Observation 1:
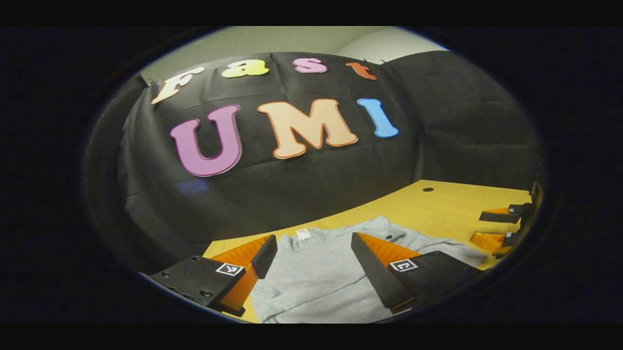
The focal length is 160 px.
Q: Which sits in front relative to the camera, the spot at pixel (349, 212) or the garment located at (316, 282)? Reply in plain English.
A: Should be the garment located at (316, 282).
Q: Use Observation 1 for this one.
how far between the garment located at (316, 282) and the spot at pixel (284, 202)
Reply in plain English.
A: Roughly 36.2 cm in a straight line.
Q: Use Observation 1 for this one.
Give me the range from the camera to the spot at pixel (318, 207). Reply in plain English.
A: About 60.5 cm from the camera.
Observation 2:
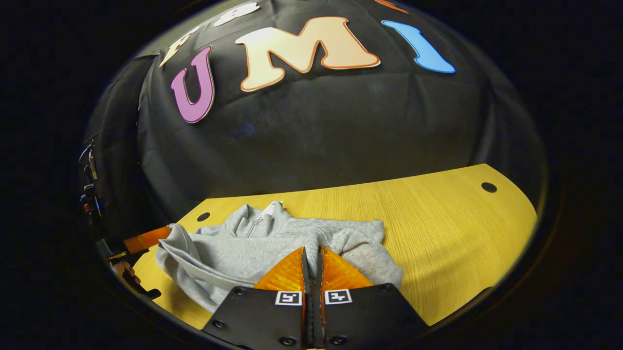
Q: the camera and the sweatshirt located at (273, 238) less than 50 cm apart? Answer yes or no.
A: yes
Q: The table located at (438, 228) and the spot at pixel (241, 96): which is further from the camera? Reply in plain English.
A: It would be the spot at pixel (241, 96).
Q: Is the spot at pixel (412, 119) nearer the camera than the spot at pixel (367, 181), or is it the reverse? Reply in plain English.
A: Closer: the spot at pixel (412, 119)
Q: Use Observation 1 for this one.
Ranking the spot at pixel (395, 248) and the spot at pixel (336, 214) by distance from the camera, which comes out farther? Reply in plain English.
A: It's the spot at pixel (336, 214).
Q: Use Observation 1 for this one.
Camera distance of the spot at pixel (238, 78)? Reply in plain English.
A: It's roughly 45.9 cm from the lens.
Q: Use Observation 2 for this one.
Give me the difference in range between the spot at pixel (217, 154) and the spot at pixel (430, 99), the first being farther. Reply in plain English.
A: 16.2 cm.
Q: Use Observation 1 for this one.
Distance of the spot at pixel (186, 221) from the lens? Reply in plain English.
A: The depth is 43.3 cm.
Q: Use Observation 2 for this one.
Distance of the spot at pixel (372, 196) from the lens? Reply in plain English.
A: About 36.2 cm from the camera.
